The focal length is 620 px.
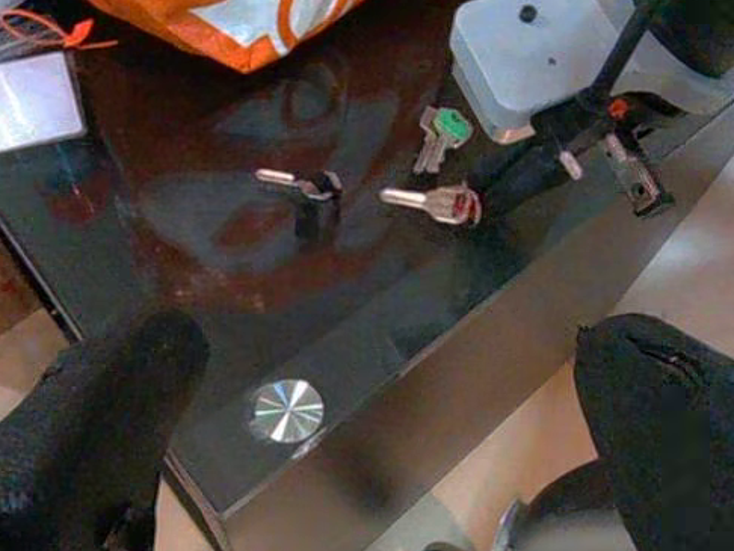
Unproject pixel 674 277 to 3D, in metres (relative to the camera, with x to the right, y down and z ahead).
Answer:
(0.357, 0.002, 0.739)

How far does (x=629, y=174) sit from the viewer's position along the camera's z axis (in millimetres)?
215

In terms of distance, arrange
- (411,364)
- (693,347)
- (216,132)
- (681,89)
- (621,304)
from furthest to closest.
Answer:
(621,304), (216,132), (411,364), (681,89), (693,347)

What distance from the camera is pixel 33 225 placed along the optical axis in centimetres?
30.9

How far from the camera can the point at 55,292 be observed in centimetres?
29.3

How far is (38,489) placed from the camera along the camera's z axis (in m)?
0.057

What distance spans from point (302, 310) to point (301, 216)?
60mm

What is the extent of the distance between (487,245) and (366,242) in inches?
2.34

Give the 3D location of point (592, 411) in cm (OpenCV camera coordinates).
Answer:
(3.6, 2.2, 10.1)

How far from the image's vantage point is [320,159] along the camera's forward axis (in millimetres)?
349

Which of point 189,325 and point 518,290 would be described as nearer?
point 189,325

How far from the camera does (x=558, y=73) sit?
0.642 feet

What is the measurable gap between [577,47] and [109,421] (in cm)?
18.3

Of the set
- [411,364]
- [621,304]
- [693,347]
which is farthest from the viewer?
[621,304]

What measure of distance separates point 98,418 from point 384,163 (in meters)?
0.294

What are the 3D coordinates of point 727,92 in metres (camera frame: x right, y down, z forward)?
(0.125, -0.063, 0.222)

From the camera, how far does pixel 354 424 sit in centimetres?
26.3

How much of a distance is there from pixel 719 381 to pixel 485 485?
0.763 metres

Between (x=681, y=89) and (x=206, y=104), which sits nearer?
(x=681, y=89)

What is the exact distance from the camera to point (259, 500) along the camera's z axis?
0.239 m

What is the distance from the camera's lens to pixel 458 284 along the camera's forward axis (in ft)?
0.963

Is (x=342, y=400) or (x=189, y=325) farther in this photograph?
(x=342, y=400)

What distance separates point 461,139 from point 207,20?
0.527 feet
